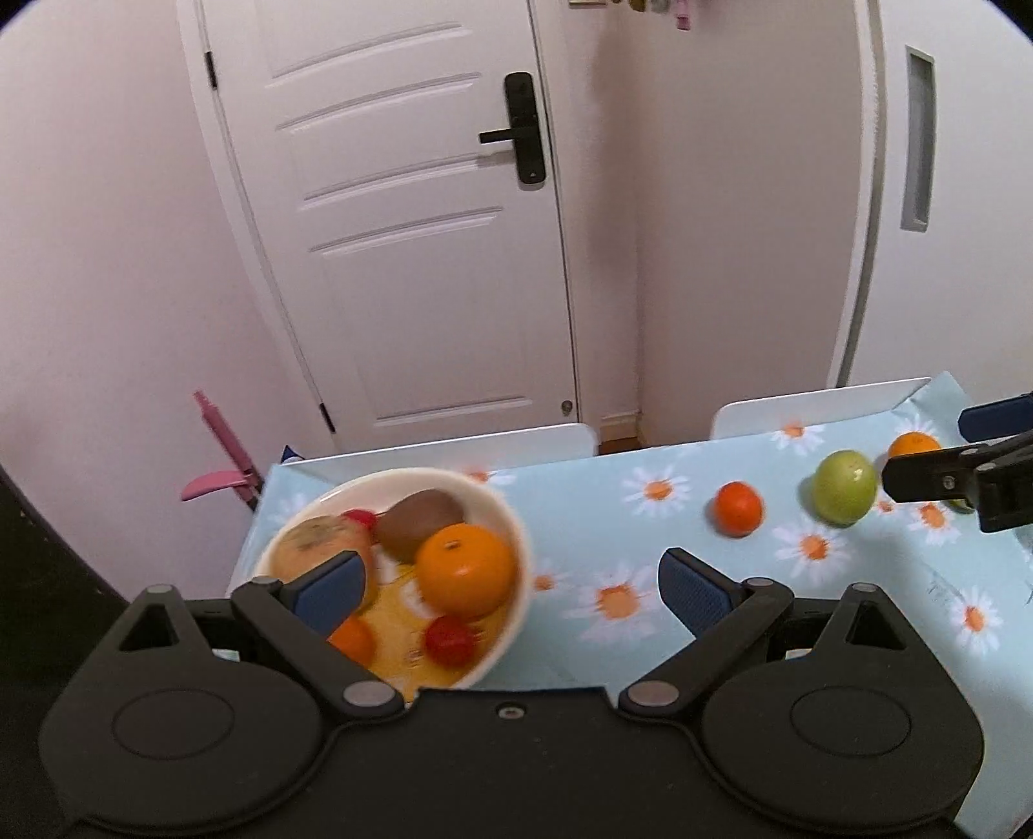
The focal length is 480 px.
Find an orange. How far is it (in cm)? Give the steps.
Pixel: (464, 566)
Edge pixels: (415, 557), (512, 584)
Apparent size = sqrt((512 - 415)**2 + (584 - 557)**2) = 101 px
True size ~ 6.1 cm
Depth = focal length * true size / apparent size = 480 * 6.1 / 101 = 29.0 cm
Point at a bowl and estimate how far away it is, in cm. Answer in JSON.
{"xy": [378, 490], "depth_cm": 37.2}
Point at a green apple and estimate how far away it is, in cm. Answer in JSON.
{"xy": [844, 488], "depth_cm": 28.6}
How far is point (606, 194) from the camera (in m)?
1.05
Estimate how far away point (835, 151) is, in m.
0.32
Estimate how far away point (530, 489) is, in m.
0.39
